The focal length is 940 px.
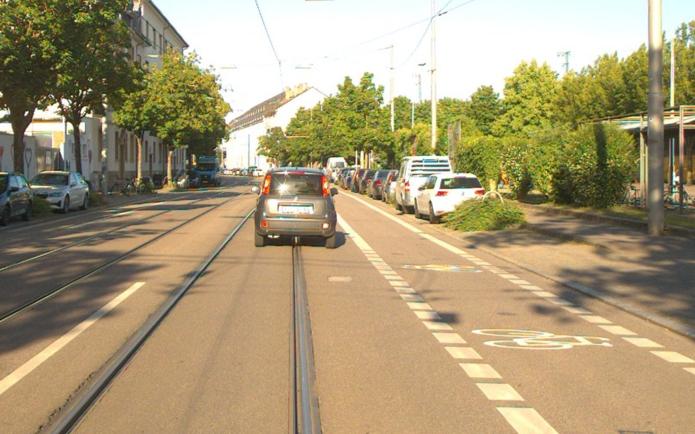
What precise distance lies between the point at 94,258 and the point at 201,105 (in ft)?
191

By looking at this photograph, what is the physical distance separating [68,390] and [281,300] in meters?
4.62

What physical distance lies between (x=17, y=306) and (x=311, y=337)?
389 centimetres

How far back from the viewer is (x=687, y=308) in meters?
10.9

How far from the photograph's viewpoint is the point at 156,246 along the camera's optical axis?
18378 millimetres

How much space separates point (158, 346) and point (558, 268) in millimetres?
8860

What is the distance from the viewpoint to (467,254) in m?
17.9

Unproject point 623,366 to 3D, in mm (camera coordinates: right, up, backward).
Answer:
(2243, -1153, -7783)

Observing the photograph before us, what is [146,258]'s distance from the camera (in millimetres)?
15881

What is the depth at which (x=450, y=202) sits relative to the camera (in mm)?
28002

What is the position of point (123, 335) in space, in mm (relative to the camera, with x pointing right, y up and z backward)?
(-2054, -1035, -8549)

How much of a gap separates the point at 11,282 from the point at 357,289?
470 cm

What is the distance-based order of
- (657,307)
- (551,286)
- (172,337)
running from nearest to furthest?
(172,337)
(657,307)
(551,286)

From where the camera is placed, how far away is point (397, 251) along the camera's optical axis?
1806cm

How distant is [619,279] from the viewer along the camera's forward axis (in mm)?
13648

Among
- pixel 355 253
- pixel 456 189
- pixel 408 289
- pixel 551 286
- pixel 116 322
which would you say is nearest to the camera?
pixel 116 322

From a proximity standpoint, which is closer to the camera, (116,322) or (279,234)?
(116,322)

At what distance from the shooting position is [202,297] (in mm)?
11124

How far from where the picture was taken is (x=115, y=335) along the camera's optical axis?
8.58 metres

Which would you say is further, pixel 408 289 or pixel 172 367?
pixel 408 289

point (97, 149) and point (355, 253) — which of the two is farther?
point (97, 149)

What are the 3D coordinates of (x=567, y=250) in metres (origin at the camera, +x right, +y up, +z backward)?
(4.18, -0.61, -18.07)

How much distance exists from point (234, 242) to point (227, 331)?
34.8 ft
